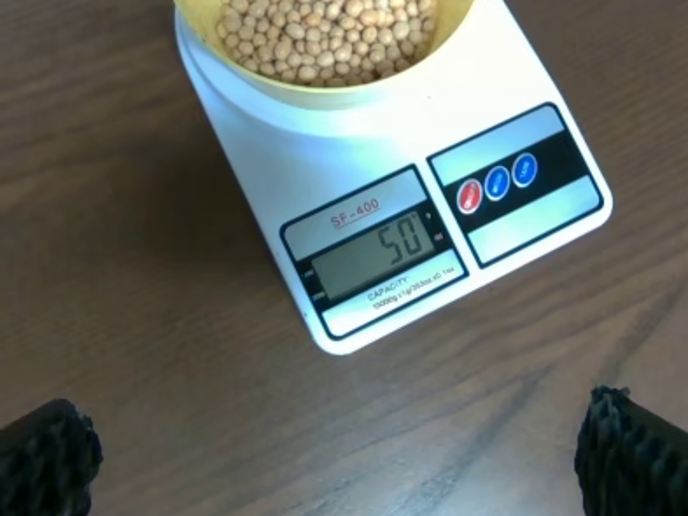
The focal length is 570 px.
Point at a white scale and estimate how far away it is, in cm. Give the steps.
Position in the image: (408, 207)
Edges: (246, 193), (535, 54)
Size in pixels = √((535 - 246)² + (193 - 54)²) = 321 px
True size ≈ 15.0 cm
Distance from the camera = focal length × true size / size in pixels = 570 × 15.0 / 321 = 26.6 cm
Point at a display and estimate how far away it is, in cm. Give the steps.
Position in the image: (393, 244)
Edges: (320, 282), (425, 230)
Size in pixels = √((425 - 320)² + (282 - 230)²) = 117 px
True size ≈ 5.2 cm
Distance from the camera = focal length × true size / size in pixels = 570 × 5.2 / 117 = 25.3 cm
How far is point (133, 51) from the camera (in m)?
0.286
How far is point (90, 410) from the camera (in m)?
0.247
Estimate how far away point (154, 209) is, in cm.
26.8
